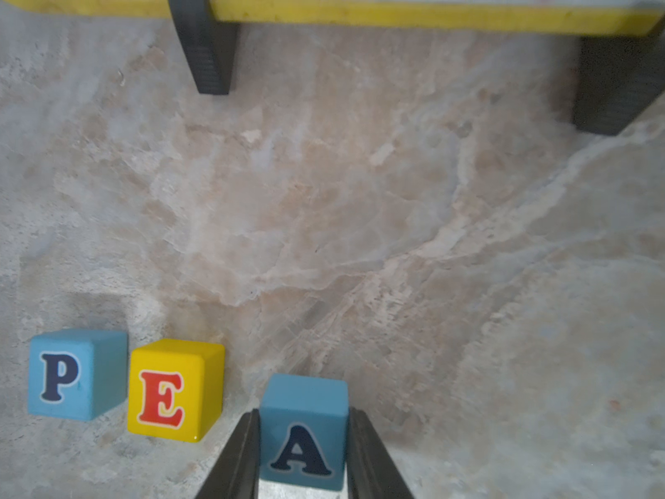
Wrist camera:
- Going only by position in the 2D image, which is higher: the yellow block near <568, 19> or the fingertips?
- The yellow block near <568, 19>.
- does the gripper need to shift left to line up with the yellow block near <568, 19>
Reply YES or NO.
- NO
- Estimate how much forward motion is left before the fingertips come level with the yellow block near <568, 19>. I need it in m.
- About 0.043 metres.
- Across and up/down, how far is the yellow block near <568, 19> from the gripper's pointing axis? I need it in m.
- Right: 0.078 metres / up: 0.111 metres.
